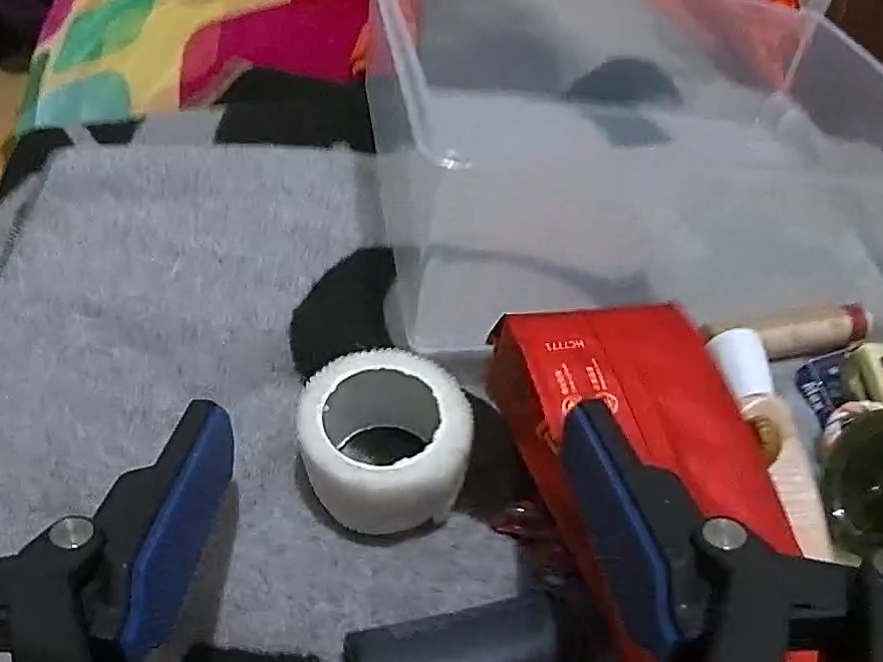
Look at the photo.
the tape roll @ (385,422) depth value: 15.3 centimetres
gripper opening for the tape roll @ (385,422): 3.7 centimetres
